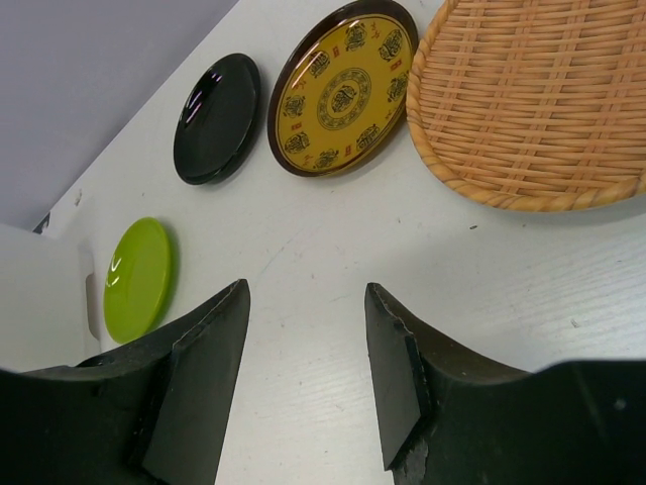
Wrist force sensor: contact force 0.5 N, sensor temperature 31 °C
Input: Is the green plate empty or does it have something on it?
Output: The green plate is empty.
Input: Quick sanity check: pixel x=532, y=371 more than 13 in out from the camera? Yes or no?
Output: No.
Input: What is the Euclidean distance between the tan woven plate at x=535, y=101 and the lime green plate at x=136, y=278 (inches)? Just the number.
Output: 17.9
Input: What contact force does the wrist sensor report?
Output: 0.5 N
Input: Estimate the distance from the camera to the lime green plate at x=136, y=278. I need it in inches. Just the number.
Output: 19.1
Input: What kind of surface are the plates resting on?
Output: They are on a white, slightly marked flat surface that looks like a tabletop.
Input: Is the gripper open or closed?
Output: It is open.
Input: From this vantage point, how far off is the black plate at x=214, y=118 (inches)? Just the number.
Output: 17.3
